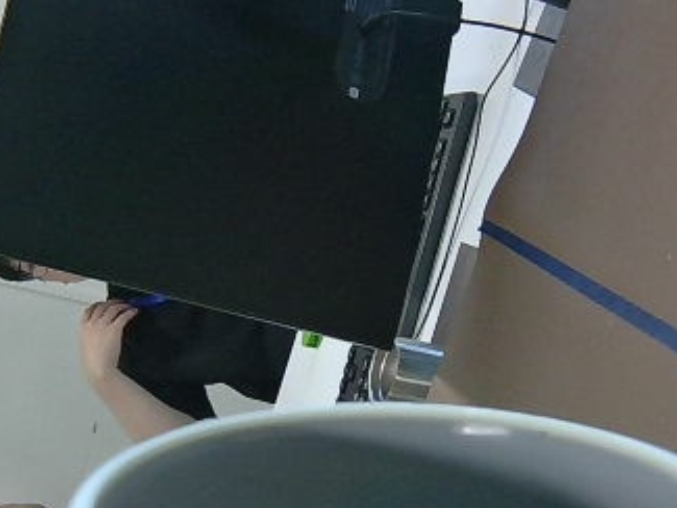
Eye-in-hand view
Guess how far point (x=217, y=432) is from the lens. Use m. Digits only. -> 0.144
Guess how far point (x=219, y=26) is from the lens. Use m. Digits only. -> 0.690
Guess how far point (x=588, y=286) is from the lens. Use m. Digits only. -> 0.551
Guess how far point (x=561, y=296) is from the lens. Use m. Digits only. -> 0.573
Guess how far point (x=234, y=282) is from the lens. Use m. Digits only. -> 0.670
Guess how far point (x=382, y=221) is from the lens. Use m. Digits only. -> 0.719
